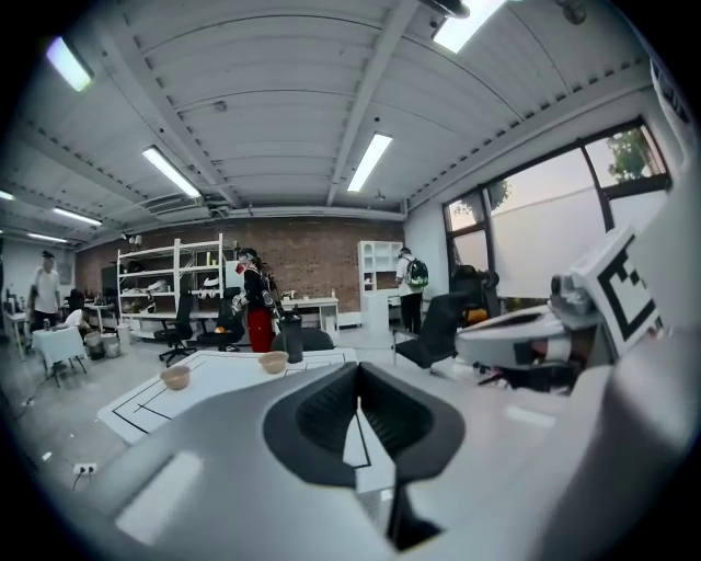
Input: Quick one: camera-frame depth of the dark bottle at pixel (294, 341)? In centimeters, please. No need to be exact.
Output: 60 centimeters.
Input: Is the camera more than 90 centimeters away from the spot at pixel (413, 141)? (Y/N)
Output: Y.
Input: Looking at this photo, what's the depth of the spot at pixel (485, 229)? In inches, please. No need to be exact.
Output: 86 inches.
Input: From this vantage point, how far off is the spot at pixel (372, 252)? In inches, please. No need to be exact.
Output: 135 inches.
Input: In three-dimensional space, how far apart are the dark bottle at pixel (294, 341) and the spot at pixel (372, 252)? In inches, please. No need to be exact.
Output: 119 inches.
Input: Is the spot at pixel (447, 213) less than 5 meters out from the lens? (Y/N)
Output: Y.
